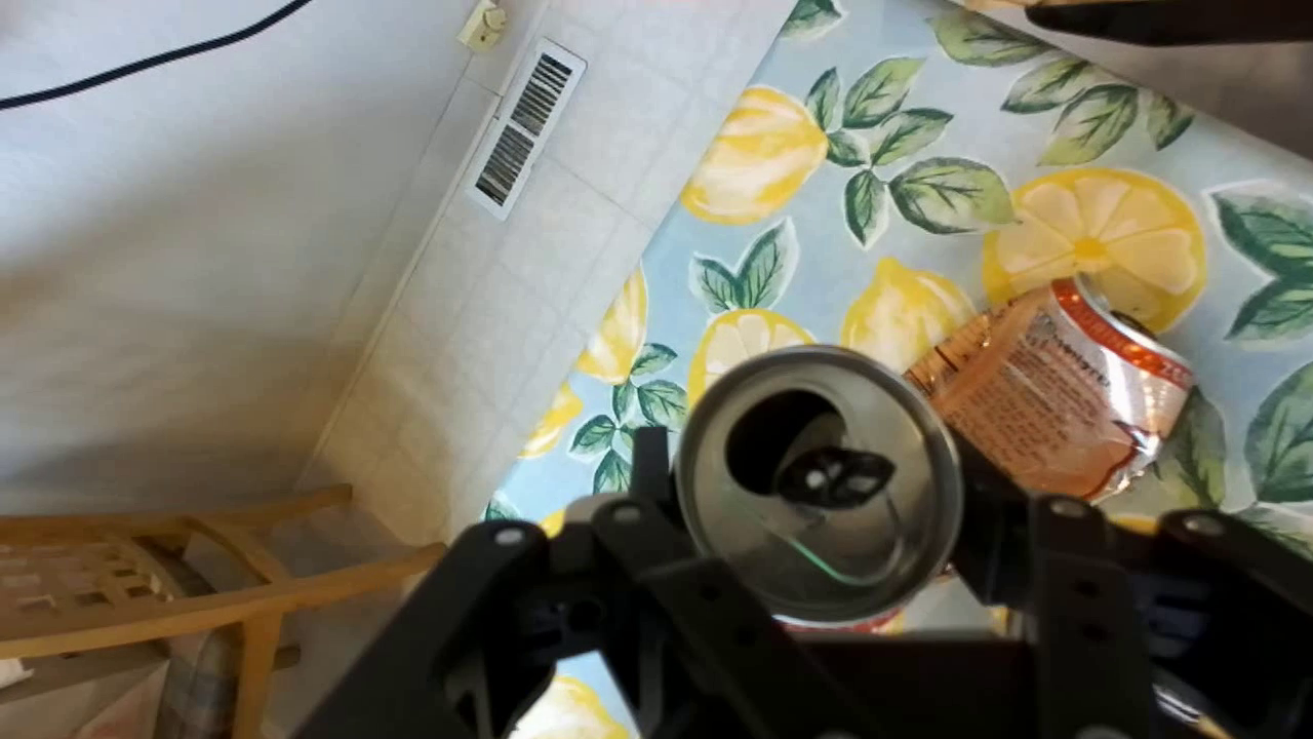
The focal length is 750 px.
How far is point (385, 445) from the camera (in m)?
1.561
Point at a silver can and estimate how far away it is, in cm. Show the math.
Pixel: (808, 406)
Edges: (713, 386), (932, 578)
Size in the image = sqrt((932 - 713)**2 + (578 - 386)**2) = 291 px
True size ~ 5.2 cm
Distance = focal length * true size / size in the image = 750 * 5.2 / 291 = 13.4 cm
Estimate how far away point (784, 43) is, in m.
0.371
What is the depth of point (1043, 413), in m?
0.271
